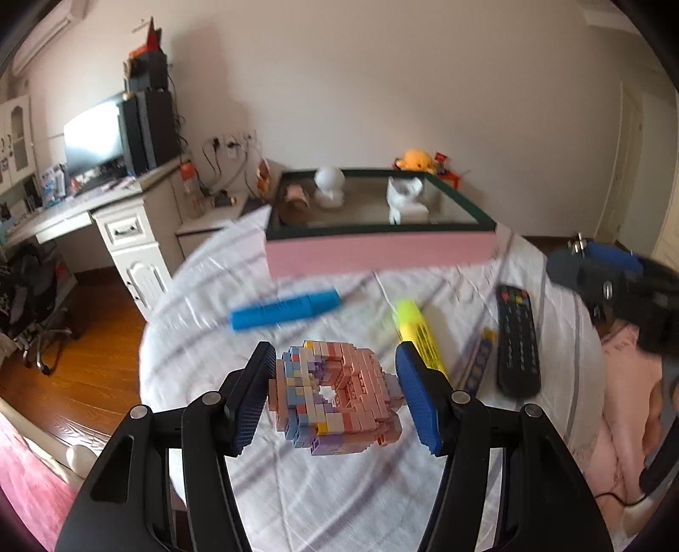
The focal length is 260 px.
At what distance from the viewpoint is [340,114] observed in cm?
113.9

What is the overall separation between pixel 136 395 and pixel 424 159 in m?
1.740

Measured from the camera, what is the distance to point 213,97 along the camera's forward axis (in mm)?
973

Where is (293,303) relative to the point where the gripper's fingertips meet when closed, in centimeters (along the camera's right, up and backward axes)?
(-3.6, 1.3, -10.4)

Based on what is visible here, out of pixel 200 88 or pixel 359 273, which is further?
pixel 200 88

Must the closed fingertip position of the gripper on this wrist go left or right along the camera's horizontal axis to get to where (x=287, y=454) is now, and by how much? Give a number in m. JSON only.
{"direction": "left", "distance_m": 0.029}

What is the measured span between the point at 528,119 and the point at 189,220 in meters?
2.194

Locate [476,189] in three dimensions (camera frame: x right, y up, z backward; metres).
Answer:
(0.944, 0.594, -1.468)

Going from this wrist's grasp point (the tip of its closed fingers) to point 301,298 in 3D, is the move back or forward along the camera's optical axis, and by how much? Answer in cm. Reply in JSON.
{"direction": "forward", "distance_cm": 10.7}

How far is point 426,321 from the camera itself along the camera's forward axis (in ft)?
0.761

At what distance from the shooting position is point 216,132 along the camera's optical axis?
1.095 m

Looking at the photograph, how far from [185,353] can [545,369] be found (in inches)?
12.85

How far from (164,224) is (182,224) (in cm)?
14.8

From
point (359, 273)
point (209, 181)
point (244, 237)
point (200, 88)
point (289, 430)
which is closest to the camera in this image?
point (289, 430)

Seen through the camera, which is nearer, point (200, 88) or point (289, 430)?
point (289, 430)

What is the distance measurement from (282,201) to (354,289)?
175 millimetres

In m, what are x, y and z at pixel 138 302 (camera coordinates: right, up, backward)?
(-0.951, -0.113, -1.018)

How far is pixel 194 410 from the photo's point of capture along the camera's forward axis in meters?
0.063

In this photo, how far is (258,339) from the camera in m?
0.215

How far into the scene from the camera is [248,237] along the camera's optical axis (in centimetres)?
35.9

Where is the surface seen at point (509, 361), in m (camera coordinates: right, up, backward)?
(0.146, -0.068, -0.174)

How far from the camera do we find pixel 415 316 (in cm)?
22.0

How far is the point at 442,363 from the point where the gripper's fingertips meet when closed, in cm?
10.6

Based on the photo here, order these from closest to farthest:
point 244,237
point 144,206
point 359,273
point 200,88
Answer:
point 359,273 < point 244,237 < point 144,206 < point 200,88

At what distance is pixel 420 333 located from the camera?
20.6cm

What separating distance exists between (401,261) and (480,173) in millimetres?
1564

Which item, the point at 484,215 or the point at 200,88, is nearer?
the point at 484,215
